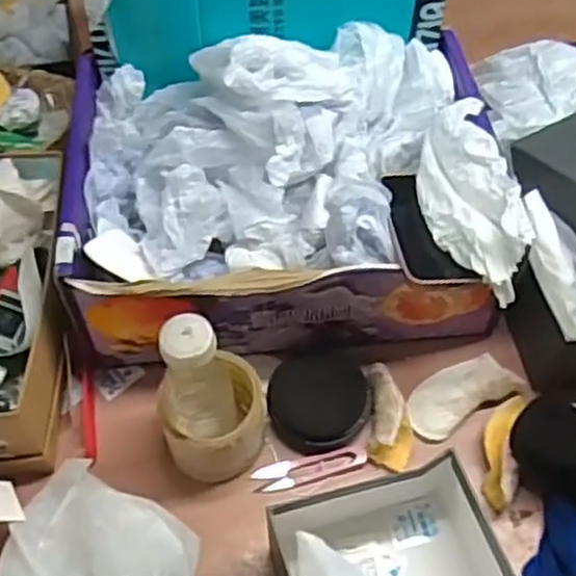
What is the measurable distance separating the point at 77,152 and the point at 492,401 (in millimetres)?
452

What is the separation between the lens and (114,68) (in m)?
0.782

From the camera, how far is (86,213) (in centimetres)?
69.8

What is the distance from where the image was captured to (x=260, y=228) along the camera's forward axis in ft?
2.176

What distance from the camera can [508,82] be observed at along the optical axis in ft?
2.684

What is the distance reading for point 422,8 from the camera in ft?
2.493

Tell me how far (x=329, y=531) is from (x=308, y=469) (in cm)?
5.7

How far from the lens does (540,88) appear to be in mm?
799

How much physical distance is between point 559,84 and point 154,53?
0.429m

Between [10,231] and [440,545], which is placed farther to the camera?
[10,231]

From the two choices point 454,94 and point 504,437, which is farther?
point 454,94

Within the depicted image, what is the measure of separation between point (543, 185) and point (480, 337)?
162 mm

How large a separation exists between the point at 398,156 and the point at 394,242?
0.116m

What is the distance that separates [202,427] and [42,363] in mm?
148

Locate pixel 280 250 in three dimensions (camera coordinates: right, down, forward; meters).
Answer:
(-0.007, -0.034, 0.669)

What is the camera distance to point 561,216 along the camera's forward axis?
0.743 metres

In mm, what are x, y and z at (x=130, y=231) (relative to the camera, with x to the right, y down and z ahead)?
(-150, -54, 720)

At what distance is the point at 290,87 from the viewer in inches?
26.91

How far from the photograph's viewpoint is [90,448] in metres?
0.682

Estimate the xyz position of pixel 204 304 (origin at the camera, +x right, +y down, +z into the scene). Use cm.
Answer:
(-7.3, 1.4, 66.5)

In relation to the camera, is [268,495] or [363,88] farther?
[363,88]
